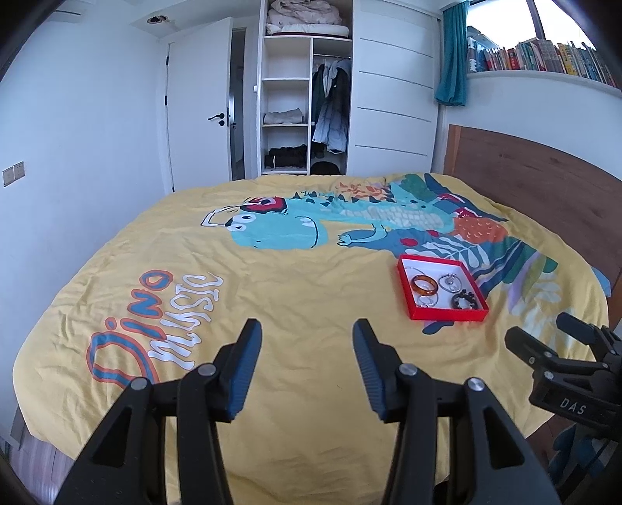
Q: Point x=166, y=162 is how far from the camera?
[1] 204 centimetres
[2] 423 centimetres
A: 1
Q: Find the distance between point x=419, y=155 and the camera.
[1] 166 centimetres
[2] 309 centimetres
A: 1
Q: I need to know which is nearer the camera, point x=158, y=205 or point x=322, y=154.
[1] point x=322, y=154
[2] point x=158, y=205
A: 2
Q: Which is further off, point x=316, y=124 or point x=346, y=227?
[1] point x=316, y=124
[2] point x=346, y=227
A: 1
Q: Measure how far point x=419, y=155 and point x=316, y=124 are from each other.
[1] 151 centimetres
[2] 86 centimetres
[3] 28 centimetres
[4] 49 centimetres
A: 2
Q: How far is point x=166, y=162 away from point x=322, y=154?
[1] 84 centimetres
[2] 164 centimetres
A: 2
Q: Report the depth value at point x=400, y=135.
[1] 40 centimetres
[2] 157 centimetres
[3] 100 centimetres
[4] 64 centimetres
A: 2
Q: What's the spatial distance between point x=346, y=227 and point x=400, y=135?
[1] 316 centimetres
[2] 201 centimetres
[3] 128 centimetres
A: 3
